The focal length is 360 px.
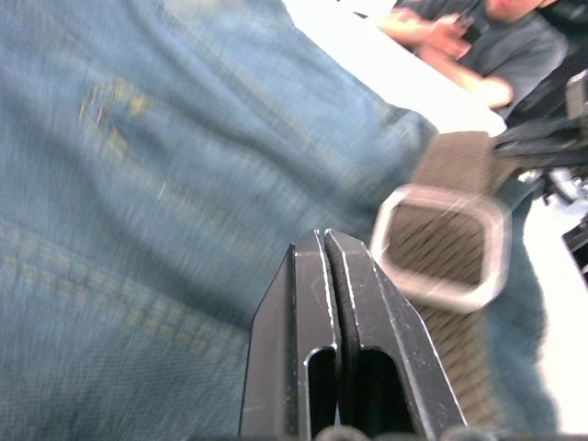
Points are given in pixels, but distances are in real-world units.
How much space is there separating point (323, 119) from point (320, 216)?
0.095 m

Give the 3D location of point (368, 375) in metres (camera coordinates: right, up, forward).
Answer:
(0.013, -0.026, 0.061)

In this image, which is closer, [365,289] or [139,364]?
[365,289]

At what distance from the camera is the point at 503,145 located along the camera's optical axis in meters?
0.249

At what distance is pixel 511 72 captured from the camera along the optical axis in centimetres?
92.7

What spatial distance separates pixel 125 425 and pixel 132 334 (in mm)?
29

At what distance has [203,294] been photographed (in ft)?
0.484

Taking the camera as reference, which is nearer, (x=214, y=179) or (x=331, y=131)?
(x=214, y=179)

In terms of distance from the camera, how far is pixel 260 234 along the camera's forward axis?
7.27 inches

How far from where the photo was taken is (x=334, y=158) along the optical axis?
0.813 ft

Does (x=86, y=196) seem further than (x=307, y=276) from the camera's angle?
Yes

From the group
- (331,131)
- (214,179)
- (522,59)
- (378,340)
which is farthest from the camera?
(522,59)

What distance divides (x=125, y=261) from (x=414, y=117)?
290mm

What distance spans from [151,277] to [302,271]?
0.300 feet

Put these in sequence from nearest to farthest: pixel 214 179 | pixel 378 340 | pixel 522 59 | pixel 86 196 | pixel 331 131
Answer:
1. pixel 378 340
2. pixel 86 196
3. pixel 214 179
4. pixel 331 131
5. pixel 522 59

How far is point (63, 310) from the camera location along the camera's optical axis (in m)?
0.122

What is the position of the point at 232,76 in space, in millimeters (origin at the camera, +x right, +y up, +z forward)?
(-42, 101, 255)

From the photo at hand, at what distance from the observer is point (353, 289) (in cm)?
6.8

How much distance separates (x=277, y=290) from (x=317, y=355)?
16 mm

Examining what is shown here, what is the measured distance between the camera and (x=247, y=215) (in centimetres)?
18.9

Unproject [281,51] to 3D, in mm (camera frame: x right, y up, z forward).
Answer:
(-9, 145, 312)

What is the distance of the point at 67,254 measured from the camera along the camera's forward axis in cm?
13.4
